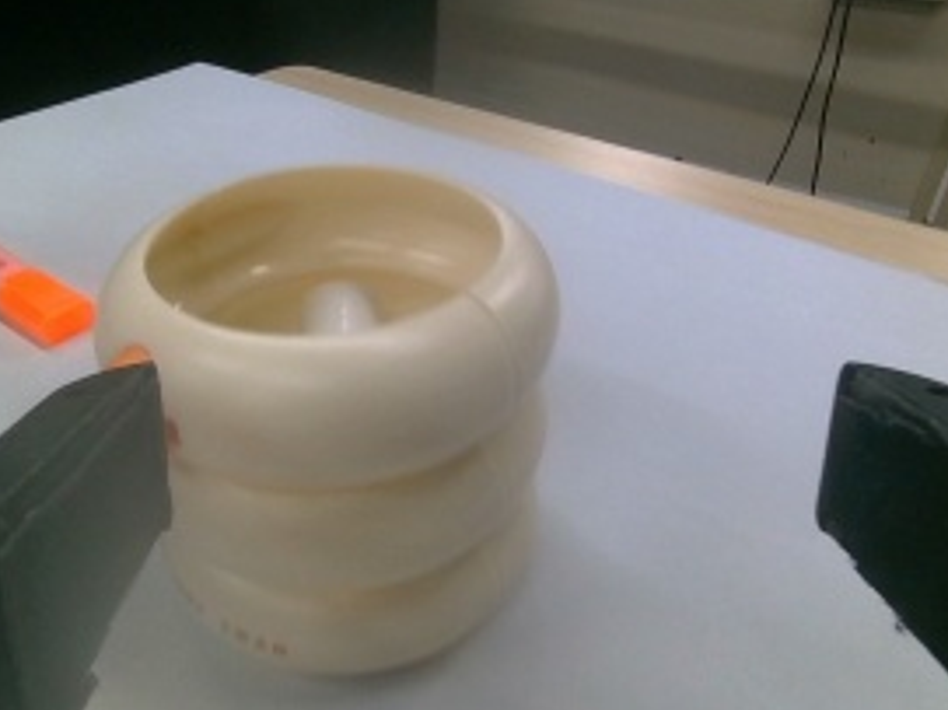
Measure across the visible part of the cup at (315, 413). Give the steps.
True span ≈ 12.3 cm
Opposite edges: (286, 661), (346, 165)
Span in the image = √((346 - 286)² + (661 - 165)²) = 500 px
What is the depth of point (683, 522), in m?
0.23
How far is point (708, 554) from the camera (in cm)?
21.8
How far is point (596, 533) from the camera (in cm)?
22.5
